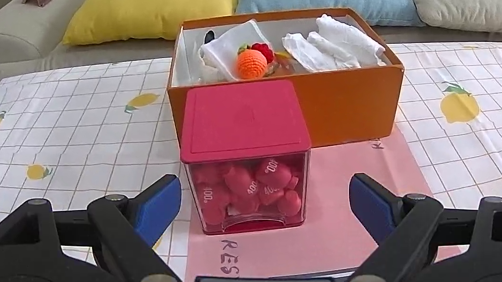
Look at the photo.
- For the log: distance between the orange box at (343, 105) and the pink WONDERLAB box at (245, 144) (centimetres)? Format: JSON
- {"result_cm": 17.1}
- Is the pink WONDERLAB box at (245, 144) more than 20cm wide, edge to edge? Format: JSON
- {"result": false}
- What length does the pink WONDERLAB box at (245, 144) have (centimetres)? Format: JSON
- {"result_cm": 16.6}
